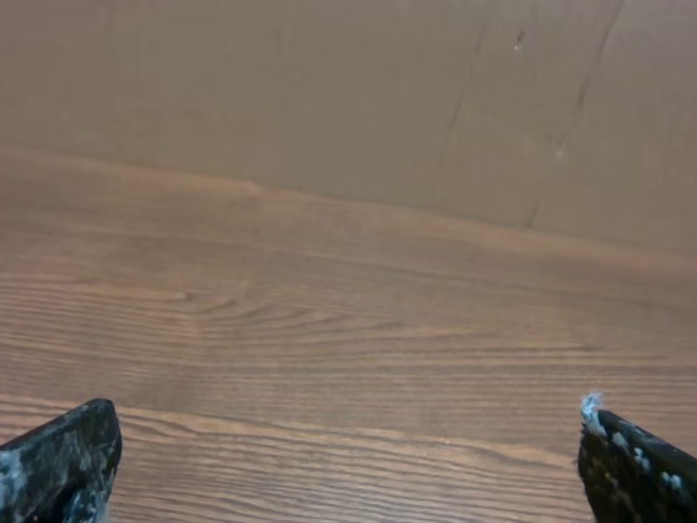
Can you tell me which is farther away, point (262, 50) or point (188, 368)? Answer in a sentence.
The more distant is point (262, 50).
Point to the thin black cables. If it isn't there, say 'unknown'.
unknown
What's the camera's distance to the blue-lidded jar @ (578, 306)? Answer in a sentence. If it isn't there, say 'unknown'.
unknown
Judge whether the brown cardboard wall @ (327, 102) lies more than 0.24 m away from the camera. If it isn't there, say 'unknown'.
yes
